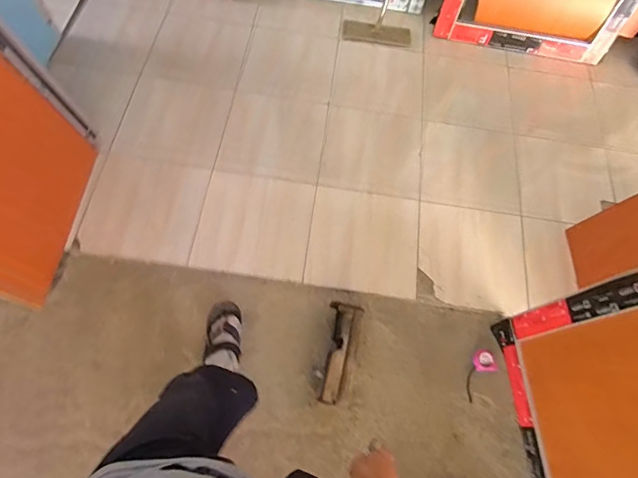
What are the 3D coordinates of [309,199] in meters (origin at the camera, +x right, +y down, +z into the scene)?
(-0.034, -0.143, 1.538)

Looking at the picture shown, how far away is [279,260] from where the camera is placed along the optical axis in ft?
4.730

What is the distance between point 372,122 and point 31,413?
4.965ft

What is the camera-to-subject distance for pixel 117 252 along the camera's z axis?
136.8 cm

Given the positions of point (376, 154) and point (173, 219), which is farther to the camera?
point (376, 154)

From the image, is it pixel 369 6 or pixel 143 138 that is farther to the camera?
pixel 369 6

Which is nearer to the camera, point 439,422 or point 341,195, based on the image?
point 439,422

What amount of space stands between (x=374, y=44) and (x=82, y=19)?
3.926 feet

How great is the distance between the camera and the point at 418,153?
5.471 ft

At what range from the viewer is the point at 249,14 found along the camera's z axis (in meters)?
1.827

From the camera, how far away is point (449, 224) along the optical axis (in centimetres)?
156.8

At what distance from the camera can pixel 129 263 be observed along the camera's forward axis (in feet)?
4.494

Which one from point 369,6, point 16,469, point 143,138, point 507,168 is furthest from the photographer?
point 369,6

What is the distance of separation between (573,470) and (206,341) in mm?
1114

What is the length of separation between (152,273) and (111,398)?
1.269 ft

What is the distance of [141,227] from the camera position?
4.614 feet

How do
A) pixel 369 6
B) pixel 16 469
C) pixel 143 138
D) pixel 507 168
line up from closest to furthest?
pixel 16 469 → pixel 143 138 → pixel 507 168 → pixel 369 6

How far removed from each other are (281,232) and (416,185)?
55.2 cm

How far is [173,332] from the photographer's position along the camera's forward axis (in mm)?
1323

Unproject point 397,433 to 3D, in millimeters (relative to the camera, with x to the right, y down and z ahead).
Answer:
(240, 598, 1298)

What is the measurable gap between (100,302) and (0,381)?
332mm

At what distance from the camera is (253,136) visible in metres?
1.604

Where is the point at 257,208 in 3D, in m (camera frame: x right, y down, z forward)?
(-0.218, -0.107, 1.500)
